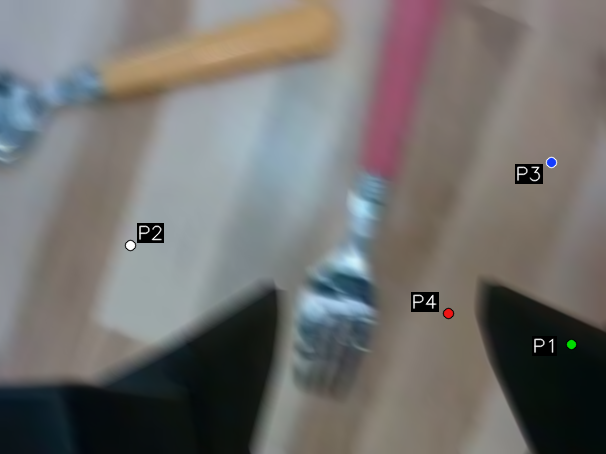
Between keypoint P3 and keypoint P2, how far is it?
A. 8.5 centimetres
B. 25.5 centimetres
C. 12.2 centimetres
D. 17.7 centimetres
D
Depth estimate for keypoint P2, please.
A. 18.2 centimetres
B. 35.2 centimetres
A
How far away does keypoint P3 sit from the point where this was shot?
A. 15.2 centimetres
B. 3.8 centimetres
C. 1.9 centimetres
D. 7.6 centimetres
A
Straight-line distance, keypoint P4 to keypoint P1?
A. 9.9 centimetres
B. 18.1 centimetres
A
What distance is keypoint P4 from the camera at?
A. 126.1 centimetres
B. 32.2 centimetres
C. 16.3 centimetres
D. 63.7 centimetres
C
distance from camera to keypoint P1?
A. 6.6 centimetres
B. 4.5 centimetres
A
